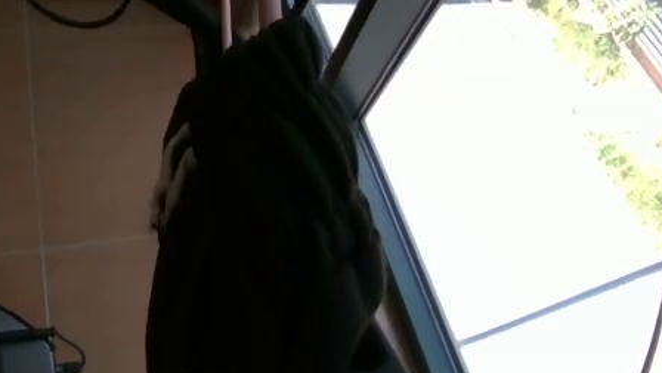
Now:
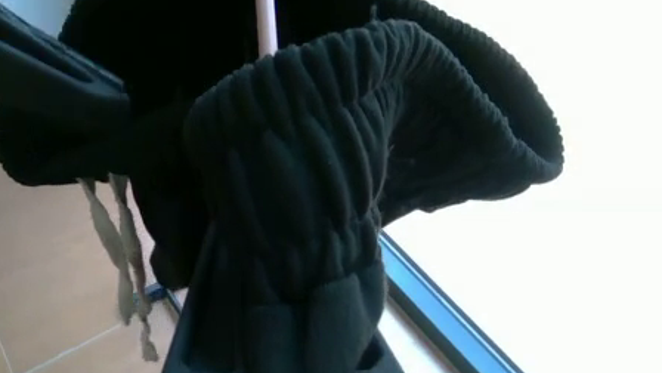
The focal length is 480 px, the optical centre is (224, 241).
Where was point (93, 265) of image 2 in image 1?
[141, 175]
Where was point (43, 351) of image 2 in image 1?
[74, 234]
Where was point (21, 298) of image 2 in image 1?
[70, 181]
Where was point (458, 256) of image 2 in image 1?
[469, 288]
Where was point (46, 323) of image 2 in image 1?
[84, 211]
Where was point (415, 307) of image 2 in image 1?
[410, 317]
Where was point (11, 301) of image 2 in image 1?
[60, 180]
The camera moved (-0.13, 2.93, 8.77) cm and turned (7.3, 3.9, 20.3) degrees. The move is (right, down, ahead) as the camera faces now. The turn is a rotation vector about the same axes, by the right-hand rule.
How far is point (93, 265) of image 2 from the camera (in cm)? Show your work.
Match in image 1: (141, 175)
Lens distortion: small
With the camera's turn undone = (141, 175) rotated by (-7.3, -3.9, -20.3) degrees = (101, 274)
Parallax in y = 274 - 265 = 9 px, too small to triangulate
Estimated depth: about 133.5 cm
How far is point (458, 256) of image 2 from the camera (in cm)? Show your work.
Match in image 1: (469, 288)
Lens distortion: small
With the camera's turn undone = (469, 288) rotated by (-7.3, -3.9, -20.3) degrees = (443, 266)
Parallax in x = 443 - 458 = -15 px
Pixels from centre = 443 - 224 = 219 px
Depth = (focal length * move right - pixels from centre * move ahead) / parallax = (480 * (-0.13) - 219 * 8.77) / (-15) = (-62.4 - 1920.63) / (-15) = -1983.03 / (-15) = 132.2 cm
